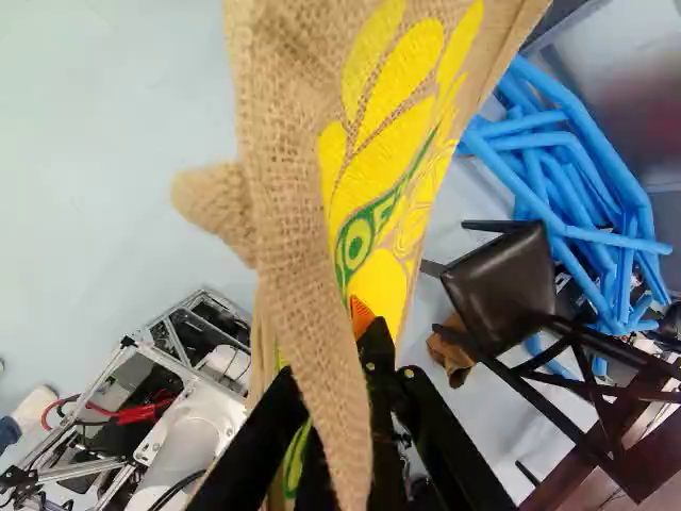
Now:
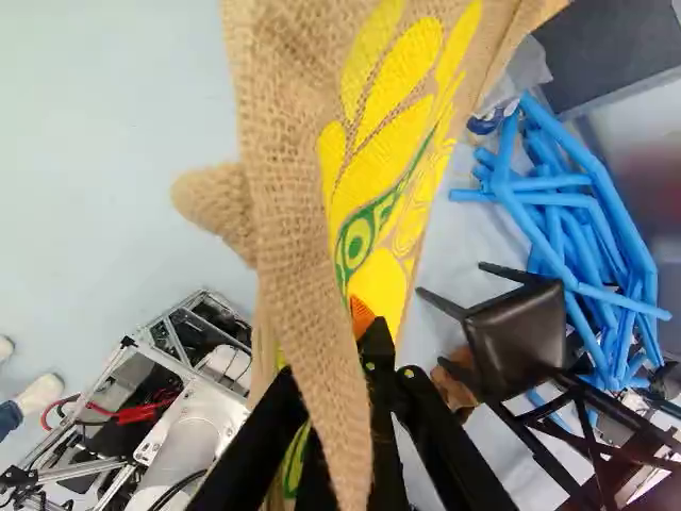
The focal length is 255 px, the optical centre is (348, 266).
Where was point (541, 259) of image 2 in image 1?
[526, 209]
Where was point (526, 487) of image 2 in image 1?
[542, 446]
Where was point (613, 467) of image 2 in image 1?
[618, 411]
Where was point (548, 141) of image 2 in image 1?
[515, 79]
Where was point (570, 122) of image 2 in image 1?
[536, 56]
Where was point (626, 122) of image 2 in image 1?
[593, 45]
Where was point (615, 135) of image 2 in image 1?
[588, 60]
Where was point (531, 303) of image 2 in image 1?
[513, 250]
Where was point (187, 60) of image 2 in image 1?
[124, 50]
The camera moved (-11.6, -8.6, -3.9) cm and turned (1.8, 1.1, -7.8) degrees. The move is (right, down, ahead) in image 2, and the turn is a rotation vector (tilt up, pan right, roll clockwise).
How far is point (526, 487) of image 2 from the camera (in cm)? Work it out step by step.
In image 1: (542, 446)
Lens distortion: small
With the camera's turn undone = (542, 446) rotated by (-1.8, -1.1, 7.8) degrees = (512, 481)
Shift in x = 512 - 526 = -14 px
Pixels from centre = 512 - 348 = 164 px
Depth = (focal length × move right - pixels from centre × move ahead) / shift = (255 × (-11.6) - 164 × (-3.9)) / (-14) = (-2958 - (-639.6)) / (-14) = -2318.4 / (-14) = 165.6 cm
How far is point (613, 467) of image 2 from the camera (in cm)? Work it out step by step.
In image 1: (618, 411)
Lens distortion: too large to triangulate
Depth by eye ≈ 74.6 cm
